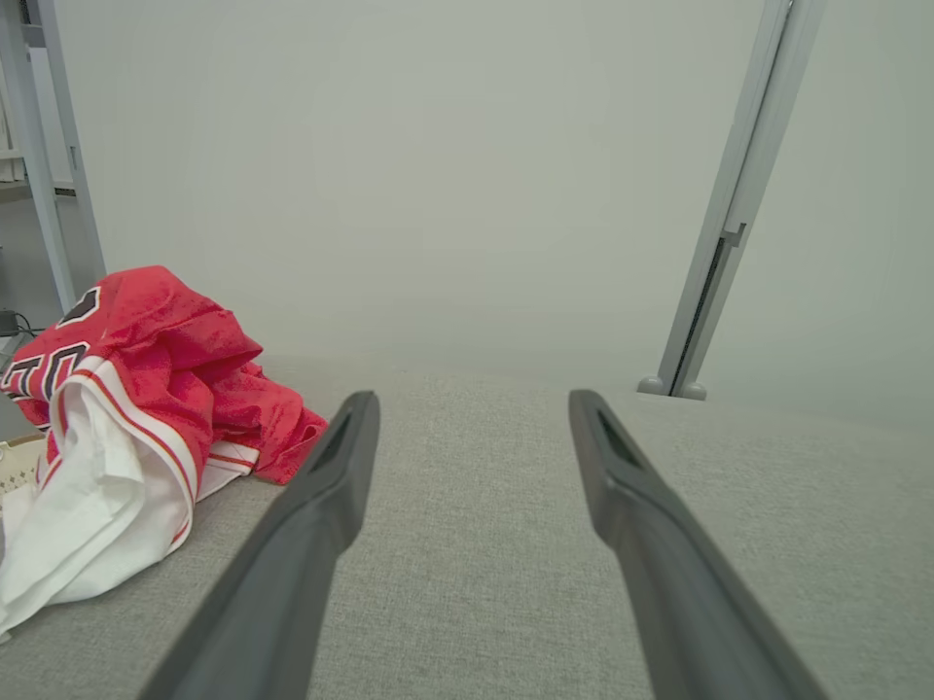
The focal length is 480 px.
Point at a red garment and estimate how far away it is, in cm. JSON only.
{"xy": [146, 343], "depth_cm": 25.8}
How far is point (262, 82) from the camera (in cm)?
66.4
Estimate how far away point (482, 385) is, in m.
0.472
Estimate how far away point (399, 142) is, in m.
0.686
